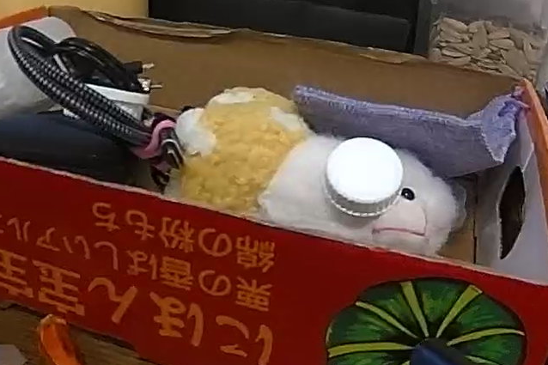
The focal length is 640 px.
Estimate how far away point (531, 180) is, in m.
0.243
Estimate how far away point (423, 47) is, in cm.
52.1
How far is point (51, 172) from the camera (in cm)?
19.7
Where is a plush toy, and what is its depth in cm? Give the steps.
Pixel: (252, 156)
Opposite edges: (177, 132), (460, 207)
Size in the image = √((460 - 177)² + (207 - 132)²) = 293 px
Actual size ≈ 11.9 cm
Depth = focal length · actual size / size in the image = 640 · 11.9 / 293 = 26.0 cm
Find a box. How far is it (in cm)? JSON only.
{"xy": [242, 303], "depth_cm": 19.1}
